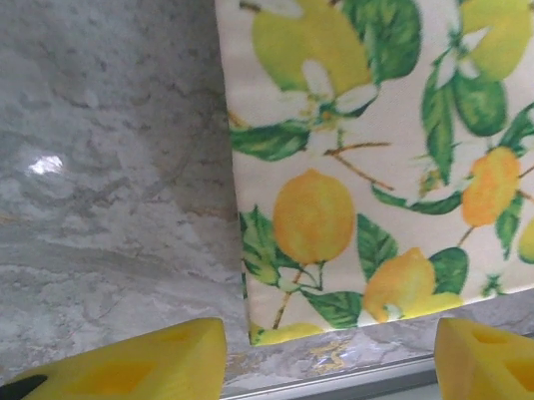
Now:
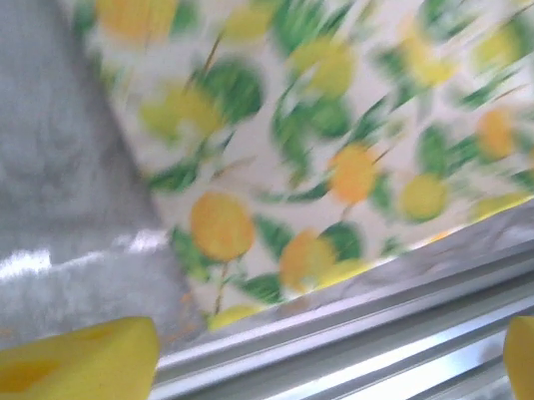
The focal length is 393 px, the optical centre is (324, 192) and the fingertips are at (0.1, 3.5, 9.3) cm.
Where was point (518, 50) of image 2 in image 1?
out of view
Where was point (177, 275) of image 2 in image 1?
[239, 273]
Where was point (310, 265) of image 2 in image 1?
[403, 292]
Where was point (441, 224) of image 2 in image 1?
out of view
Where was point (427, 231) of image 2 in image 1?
out of view
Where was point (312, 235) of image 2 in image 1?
[421, 257]
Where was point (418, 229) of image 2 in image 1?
[529, 271]
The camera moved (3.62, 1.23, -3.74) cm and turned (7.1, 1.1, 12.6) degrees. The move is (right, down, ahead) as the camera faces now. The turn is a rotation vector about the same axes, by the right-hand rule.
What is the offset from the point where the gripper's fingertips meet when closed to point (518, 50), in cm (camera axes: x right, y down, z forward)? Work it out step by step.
Same point in image 1: out of view, so can't triangulate
Depth ≈ 18.0 cm
Right of the camera = (x − centre x) × depth ÷ focal length = (518 − 324) × 18.0 ÷ 393 = 8.9 cm
Down from the camera = (y − centre y) × depth ÷ focal length = (50 − 192) × 18.0 ÷ 393 = -6.5 cm
Offset = (right, down, depth) − fingertips = (8.9, -6.5, 18.0) − (0.1, 3.5, 9.3) = (8.8, -10.0, 8.7) cm
Between the fingers? no
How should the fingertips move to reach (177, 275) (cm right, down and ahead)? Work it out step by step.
Same point in image 1: (239, 273)
Lens distortion: small
With the camera's turn undone = (239, 273) rotated by (-7.1, -1.1, -12.6) degrees = (254, 344)
Shift in x = 254 − 177 = 77 px
Pixels from centre = 254 − 324 = -70 px
Depth = (focal length × move right − pixels from centre × move ahead) ÷ shift = (393 × 3.62 − (-70) × (-3.74)) ÷ 77 = (1422.66 − 261.8) ÷ 77 = 1160.86 ÷ 77 = 15.1 cm
Right of the camera = (x − centre x) × depth ÷ focal length = (177 − 324) × 15.1 ÷ 393 = -5.6 cm
Down from the camera = (y − centre y) × depth ÷ focal length = (275 − 192) × 15.1 ÷ 393 = 3.2 cm
Offset = (right, down, depth) − fingertips = (-5.6, 3.2, 15.1) − (0.1, 3.5, 9.3) = (-5.7, -0.3, 5.8) cm
Between the fingers? no
